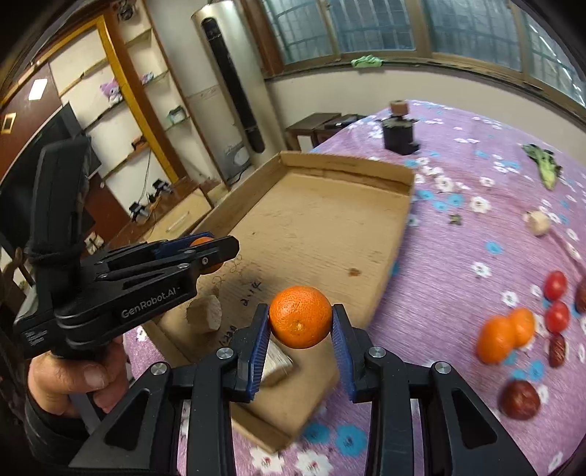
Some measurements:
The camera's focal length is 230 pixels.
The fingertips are 2 in off the tabletop.
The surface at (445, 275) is 0 in above the tabletop.
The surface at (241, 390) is 4 in above the tabletop.
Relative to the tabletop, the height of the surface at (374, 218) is 0 in.
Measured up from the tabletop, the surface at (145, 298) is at 5 in.
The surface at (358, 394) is 4 in above the tabletop.
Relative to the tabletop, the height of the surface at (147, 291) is 5 in.
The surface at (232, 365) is 4 in above the tabletop.
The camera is 7 in above the tabletop.
